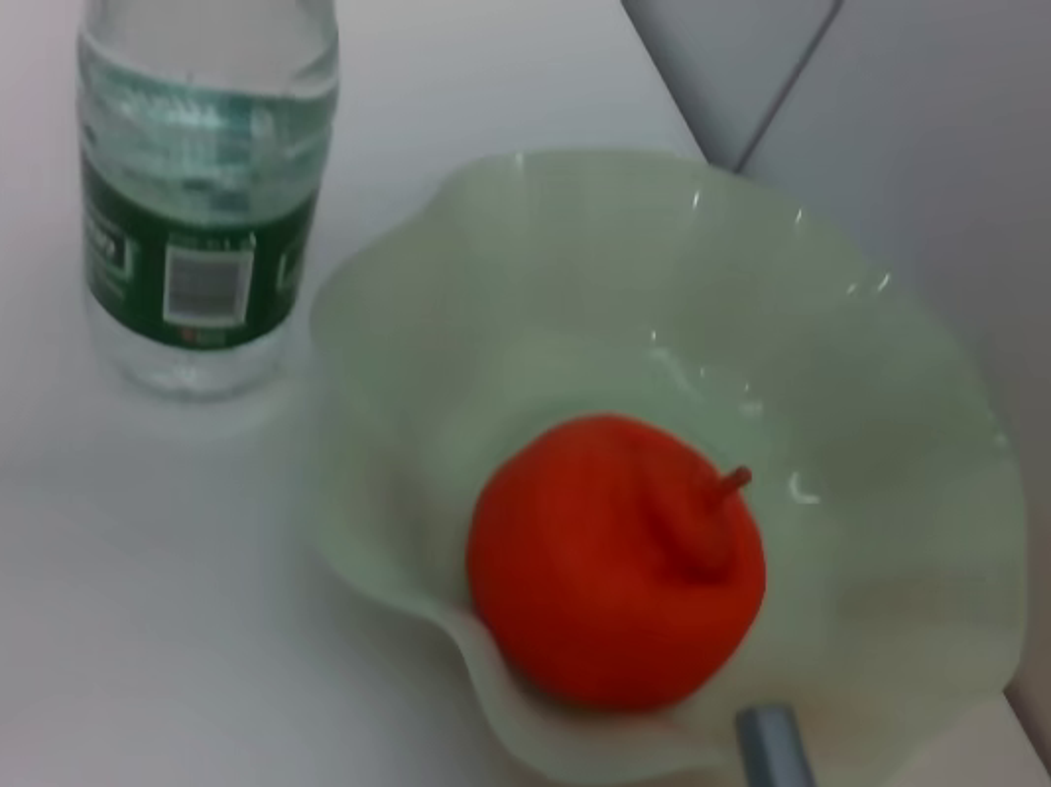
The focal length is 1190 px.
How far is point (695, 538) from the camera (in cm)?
30.9
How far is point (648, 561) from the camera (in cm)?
30.8
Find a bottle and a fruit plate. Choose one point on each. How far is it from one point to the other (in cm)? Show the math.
Bottle: pixel (207, 97), depth ≈ 26.3 cm
Fruit plate: pixel (658, 290), depth ≈ 40.3 cm
Offset in the image plane ≈ 11.2 cm
Depth offset = 40.3 - 26.3 = 14.0 cm
Straight-line distance = √(offset in the image plane² + depth offset²) = √(11.2² + 14.0²) = 17.9 cm
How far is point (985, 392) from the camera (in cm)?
37.7
